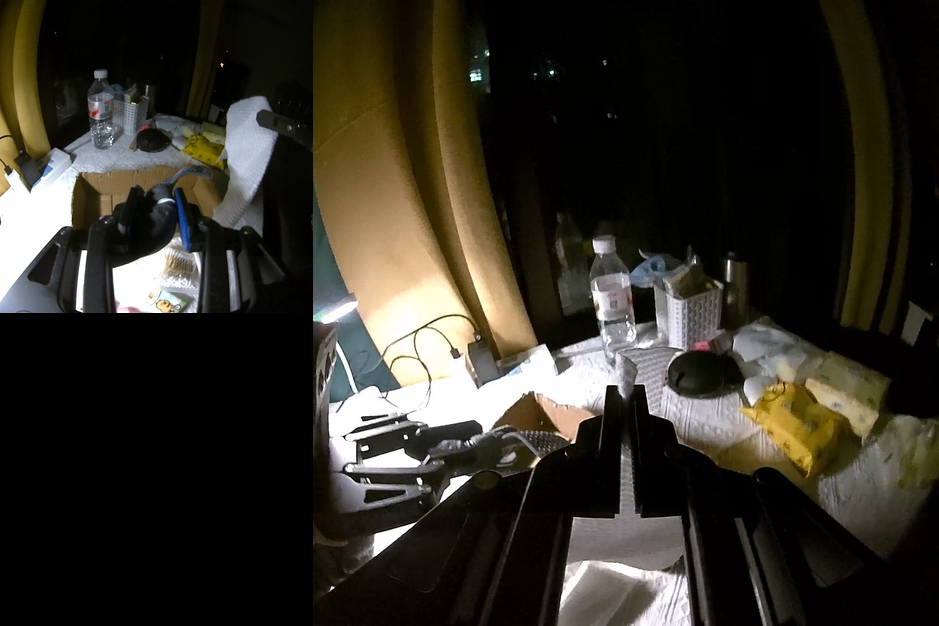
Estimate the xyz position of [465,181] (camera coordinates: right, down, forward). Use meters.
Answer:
(-0.207, -0.172, 0.317)

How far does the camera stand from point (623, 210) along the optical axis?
1.804 ft

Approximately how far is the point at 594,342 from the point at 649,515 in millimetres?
523

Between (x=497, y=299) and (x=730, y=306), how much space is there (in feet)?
1.369

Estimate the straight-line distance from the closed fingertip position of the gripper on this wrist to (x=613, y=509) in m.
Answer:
0.066

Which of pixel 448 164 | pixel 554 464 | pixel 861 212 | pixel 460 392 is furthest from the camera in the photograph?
pixel 861 212

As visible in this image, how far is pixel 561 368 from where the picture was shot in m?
0.525

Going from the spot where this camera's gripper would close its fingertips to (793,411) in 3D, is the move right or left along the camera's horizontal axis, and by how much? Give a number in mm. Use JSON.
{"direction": "right", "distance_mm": 211}

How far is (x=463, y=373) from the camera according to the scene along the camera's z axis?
0.418 metres

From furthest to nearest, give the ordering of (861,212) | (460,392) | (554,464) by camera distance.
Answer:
(861,212)
(460,392)
(554,464)

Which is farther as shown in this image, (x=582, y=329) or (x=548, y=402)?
(x=582, y=329)

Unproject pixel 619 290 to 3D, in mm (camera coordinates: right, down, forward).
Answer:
(-9, -33, 441)

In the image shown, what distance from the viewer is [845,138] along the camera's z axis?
18.24 inches

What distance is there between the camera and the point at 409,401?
43.5 cm

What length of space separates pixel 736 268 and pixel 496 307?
42.5 cm

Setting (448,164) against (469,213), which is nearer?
(448,164)

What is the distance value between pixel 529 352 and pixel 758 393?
1.326 feet

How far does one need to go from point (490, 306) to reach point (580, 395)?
20.5 centimetres

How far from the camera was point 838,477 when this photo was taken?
0.265 m

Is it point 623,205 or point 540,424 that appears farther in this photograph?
point 623,205

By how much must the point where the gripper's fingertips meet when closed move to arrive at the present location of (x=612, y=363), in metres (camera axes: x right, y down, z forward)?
(-0.025, 0.052, 0.393)

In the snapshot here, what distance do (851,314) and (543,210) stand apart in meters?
0.784

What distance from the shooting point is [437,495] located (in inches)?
4.52

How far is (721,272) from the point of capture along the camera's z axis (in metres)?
0.538

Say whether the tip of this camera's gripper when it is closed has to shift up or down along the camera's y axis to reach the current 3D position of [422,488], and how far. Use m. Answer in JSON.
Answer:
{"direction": "down", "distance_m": 0.056}

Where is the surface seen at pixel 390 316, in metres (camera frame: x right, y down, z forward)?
(-0.394, 0.005, 0.383)

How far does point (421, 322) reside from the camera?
40.7 centimetres
